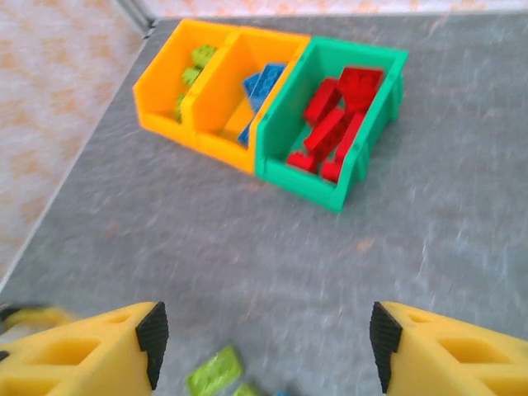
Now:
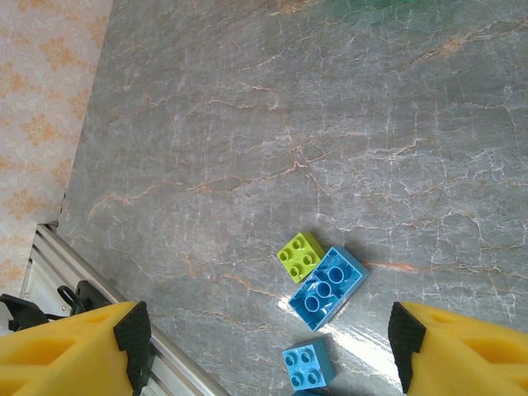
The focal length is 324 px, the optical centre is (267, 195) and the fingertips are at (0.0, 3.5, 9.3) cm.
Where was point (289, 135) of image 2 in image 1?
[244, 289]
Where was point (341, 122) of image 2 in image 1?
[287, 286]
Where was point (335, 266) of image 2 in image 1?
out of view
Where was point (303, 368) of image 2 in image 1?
out of view
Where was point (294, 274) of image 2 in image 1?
out of view
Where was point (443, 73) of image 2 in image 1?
[358, 263]
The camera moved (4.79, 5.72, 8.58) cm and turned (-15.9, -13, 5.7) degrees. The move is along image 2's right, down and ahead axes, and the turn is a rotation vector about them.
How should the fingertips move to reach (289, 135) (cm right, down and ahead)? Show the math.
Match in image 1: (244, 289)
Lens distortion: small
Corrected for the turn = (244, 289) rotated by (15.9, 13, -5.7) degrees = (323, 195)
Shift in y = 195 − 135 = 60 px
Pixels from centre = 195 − 195 = 0 px
Depth = (focal length × move down − pixels from centre × move ahead) ÷ shift = (324 × 5.72 − 0 × 8.58) ÷ 60 = (1853.28 − 0) ÷ 60 = 1853.28 ÷ 60 = 30.9 cm
Right of the camera = (x − centre x) × depth ÷ focal length = (289 − 267) × 30.9 ÷ 324 = 2.1 cm
Down from the camera = (y − centre y) × depth ÷ focal length = (135 − 195) × 30.9 ÷ 324 = -5.7 cm
Offset = (right, down, depth) − fingertips = (2.1, -5.7, 30.9) − (0.0, 3.5, 9.3) = (2.1, -9.2, 21.6) cm
Between the fingers? no
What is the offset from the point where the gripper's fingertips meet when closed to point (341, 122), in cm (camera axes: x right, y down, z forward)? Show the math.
Match in image 1: (287, 286)
Lens distortion: small
Corrected for the turn = (287, 286) rotated by (15.9, 13, -5.7) degrees = (366, 189)
Shift in y = 189 − 122 = 67 px
Pixels from centre = 189 − 195 = -6 px
Depth = (focal length × move down − pixels from centre × move ahead) ÷ shift = (324 × 5.72 − (-6) × 8.58) ÷ 67 = (1853.28 − (-51.48)) ÷ 67 = 1904.76 ÷ 67 = 28.4 cm
Right of the camera = (x − centre x) × depth ÷ focal length = (341 − 267) × 28.4 ÷ 324 = 6.5 cm
Down from the camera = (y − centre y) × depth ÷ focal length = (122 − 195) × 28.4 ÷ 324 = -6.4 cm
Offset = (right, down, depth) − fingertips = (6.5, -6.4, 28.4) − (0.0, 3.5, 9.3) = (6.5, -9.9, 19.1) cm
Between the fingers? no
